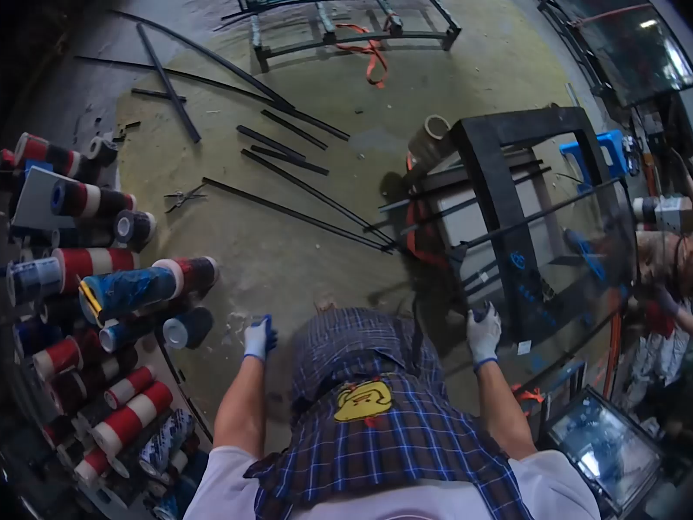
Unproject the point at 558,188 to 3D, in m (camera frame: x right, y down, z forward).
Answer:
(1.446, -0.511, 1.353)

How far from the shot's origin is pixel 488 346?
19.01 inches

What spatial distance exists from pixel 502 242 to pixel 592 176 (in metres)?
0.66

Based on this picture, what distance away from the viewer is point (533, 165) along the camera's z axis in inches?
44.33

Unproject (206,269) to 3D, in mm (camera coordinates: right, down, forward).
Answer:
(-712, 43, 1229)

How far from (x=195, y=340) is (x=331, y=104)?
151.0 cm

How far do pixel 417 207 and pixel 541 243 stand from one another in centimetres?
69.2

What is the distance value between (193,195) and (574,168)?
2592mm

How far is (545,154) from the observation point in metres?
1.39

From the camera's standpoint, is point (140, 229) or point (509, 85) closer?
point (140, 229)

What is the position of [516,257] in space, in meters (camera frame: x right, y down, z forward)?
(0.462, -0.011, 0.621)

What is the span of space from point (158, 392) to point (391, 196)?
1.69 metres

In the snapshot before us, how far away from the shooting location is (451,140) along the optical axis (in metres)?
0.72

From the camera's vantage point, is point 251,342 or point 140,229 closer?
point 251,342

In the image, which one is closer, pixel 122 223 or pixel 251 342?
pixel 251 342

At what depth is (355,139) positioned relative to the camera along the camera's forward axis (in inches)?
51.19

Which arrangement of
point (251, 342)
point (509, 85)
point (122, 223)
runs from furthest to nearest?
point (509, 85) → point (122, 223) → point (251, 342)

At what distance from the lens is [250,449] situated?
31.4 cm

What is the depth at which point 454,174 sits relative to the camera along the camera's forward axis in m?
1.01

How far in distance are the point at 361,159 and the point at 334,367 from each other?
3.644 feet

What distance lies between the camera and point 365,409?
9.61 inches

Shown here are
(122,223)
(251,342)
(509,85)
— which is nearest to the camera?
(251,342)

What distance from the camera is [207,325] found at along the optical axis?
1290mm
